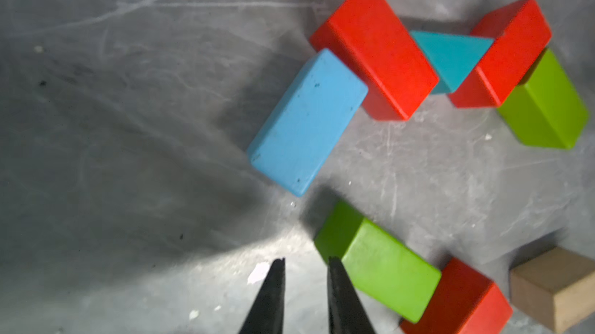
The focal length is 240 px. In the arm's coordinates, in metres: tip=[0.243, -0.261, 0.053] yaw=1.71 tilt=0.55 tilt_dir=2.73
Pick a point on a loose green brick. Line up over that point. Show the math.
Loose green brick: pixel (378, 268)
Where the gripper would land: (292, 228)
Error right in the image ≈ 0.037 m
Error up in the image ≈ -0.012 m
Image right, in the arm's axes = (cos(yaw), sin(yaw)) = (cos(1.71), sin(1.71)) = (-0.139, 0.990)
Image up, in the arm's axes = (-sin(yaw), cos(yaw)) = (-0.990, -0.139)
Move = error right × image right + error up × image up = 0.037 × (-0.139, 0.990) + (-0.012) × (-0.990, -0.139) = (0.007, 0.038) m
New position = tip + move = (0.243, -0.261) + (0.007, 0.038) = (0.250, -0.223) m
Distance to move = √(0.007² + 0.038²) = 0.039 m
Lined up before moving (within 0.02 m)? 0.039 ≥ 0.02, so no
